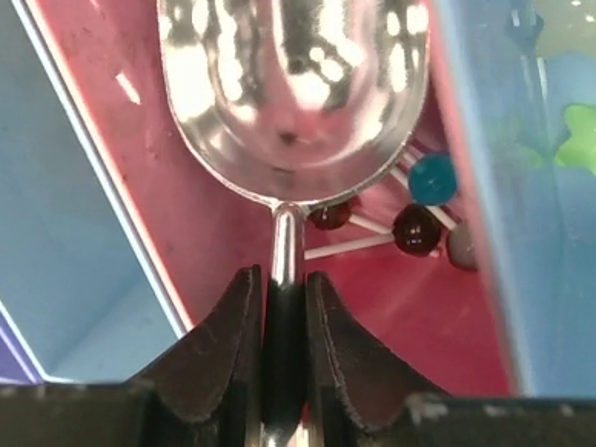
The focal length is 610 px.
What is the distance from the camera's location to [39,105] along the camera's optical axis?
0.191 m

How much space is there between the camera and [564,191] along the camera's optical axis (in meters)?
0.158

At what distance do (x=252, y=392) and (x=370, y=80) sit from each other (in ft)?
0.214

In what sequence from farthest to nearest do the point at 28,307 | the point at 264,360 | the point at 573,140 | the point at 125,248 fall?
the point at 125,248
the point at 28,307
the point at 573,140
the point at 264,360

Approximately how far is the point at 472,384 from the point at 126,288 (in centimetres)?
11.6

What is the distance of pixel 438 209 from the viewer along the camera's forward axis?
17.6cm

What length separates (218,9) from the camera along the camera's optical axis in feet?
0.407

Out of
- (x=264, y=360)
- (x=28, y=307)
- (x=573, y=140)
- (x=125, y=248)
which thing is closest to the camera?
(x=264, y=360)

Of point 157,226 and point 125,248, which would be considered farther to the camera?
point 125,248

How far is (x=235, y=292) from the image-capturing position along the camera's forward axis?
0.125 m

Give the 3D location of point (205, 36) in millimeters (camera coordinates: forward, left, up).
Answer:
(126, 20, 40)

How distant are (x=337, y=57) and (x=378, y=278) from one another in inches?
3.38

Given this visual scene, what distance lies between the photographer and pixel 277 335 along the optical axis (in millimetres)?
120

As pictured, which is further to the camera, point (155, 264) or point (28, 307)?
point (28, 307)

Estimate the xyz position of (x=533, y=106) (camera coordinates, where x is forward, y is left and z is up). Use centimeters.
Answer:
(13.8, -5.4, 2.7)

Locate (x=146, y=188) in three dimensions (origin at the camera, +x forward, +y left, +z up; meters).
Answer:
(0.129, 0.032, 0.008)

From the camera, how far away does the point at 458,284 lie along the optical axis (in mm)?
182

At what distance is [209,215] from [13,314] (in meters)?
0.073

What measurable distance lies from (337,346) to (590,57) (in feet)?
0.309

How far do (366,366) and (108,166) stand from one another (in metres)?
0.067

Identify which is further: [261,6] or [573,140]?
[573,140]

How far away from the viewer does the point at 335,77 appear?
124mm

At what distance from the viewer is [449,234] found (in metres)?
0.179
